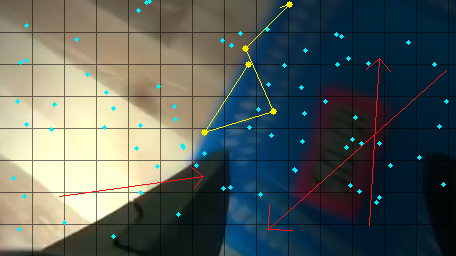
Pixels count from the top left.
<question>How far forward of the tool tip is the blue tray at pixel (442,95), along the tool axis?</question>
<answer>10.3 cm</answer>
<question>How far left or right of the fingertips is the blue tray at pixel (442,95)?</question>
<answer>6.7 cm right</answer>
